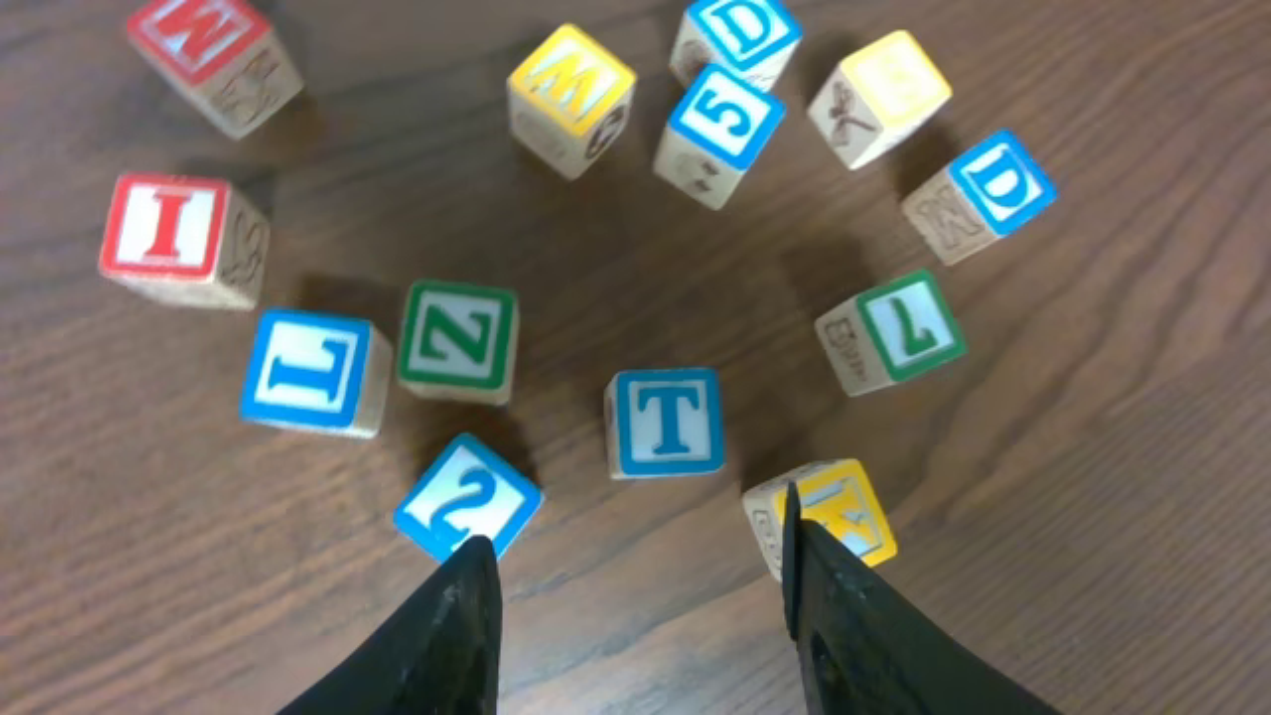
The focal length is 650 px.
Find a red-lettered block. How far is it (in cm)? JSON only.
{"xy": [187, 231], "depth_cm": 17.7}
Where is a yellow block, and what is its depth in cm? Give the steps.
Position in the image: (570, 78)
Edge pixels: (535, 51), (609, 108)
Size in pixels = √((609 − 535)² + (108 − 51)²) = 93 px
Actual size ≈ 3.0 cm
Distance = focal length × actual size / size in pixels = 650 × 3.0 / 93 = 21.0 cm
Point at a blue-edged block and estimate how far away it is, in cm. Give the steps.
Position in the image: (473, 497)
Edge pixels: (430, 555), (505, 462)
Size in pixels = √((505 − 430)² + (555 − 462)²) = 119 px
Actual size ≈ 3.0 cm
Distance = focal length × actual size / size in pixels = 650 × 3.0 / 119 = 16.4 cm
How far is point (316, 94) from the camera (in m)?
0.222
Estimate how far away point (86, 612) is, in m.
0.181
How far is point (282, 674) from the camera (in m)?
0.184
